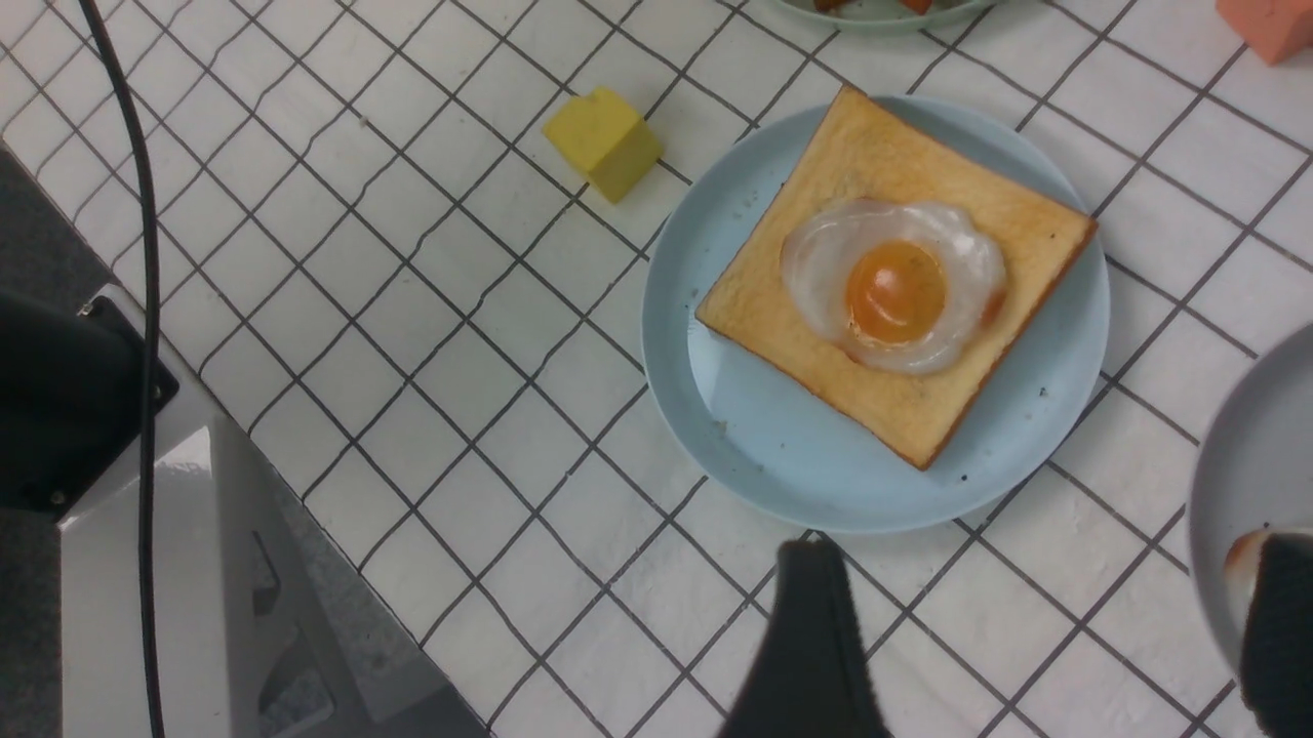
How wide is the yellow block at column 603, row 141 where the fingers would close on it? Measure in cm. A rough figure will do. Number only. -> 5
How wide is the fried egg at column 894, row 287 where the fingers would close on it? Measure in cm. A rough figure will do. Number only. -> 9
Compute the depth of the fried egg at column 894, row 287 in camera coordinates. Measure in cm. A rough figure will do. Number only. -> 36
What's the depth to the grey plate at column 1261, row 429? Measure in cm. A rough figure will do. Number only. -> 34
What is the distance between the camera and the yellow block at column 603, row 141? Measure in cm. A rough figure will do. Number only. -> 42
